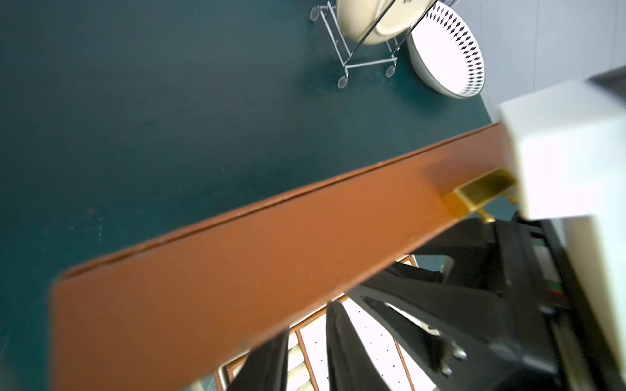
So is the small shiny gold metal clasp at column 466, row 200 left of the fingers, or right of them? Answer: right
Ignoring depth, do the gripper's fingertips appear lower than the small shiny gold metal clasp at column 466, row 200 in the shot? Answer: yes
